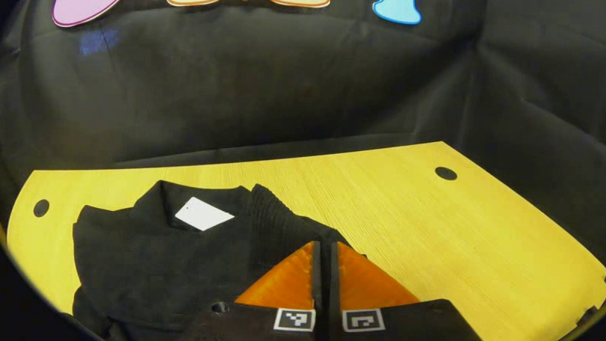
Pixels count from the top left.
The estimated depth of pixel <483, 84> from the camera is 54 centimetres.
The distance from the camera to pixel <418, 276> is 23 centimetres.
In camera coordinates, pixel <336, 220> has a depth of 31 centimetres.
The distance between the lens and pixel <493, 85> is 51 centimetres.
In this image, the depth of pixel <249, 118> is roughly 48 centimetres.
